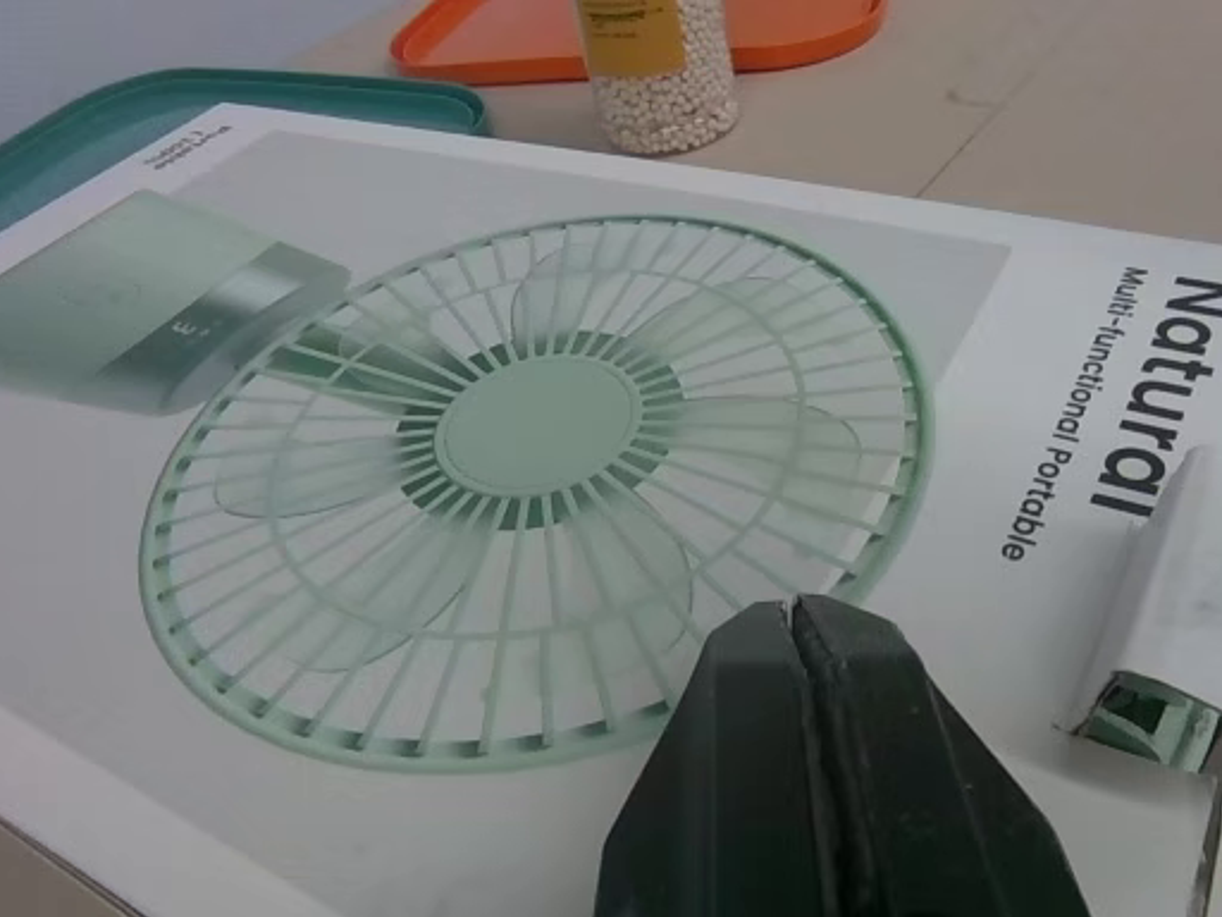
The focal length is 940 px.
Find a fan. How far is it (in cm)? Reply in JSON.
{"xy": [461, 526], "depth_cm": 12.2}
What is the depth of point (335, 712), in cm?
10.5
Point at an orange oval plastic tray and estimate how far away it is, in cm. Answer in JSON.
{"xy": [471, 41], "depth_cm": 46.6}
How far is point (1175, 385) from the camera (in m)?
0.126
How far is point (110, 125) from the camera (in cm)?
44.8
